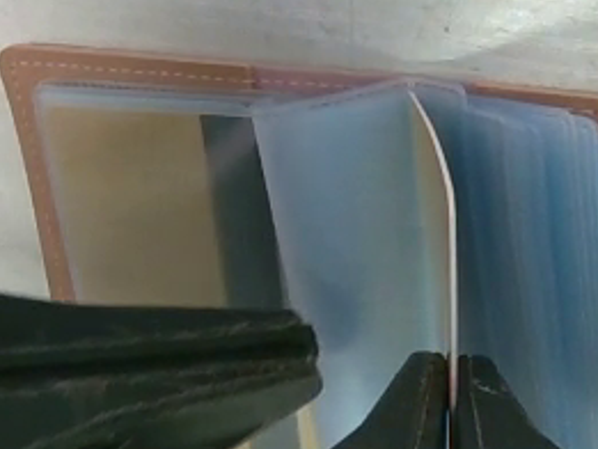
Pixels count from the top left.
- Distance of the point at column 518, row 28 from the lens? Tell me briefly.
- Maybe 146 mm.
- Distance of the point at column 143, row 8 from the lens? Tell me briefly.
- Maybe 180 mm.
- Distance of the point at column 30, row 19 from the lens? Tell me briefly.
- Maybe 194 mm.
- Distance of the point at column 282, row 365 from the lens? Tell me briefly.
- Maybe 149 mm.
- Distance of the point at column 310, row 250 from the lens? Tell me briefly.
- Maybe 176 mm.
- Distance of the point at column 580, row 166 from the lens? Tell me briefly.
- Maybe 146 mm.
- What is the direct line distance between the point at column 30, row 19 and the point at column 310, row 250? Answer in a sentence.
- It's about 74 mm.
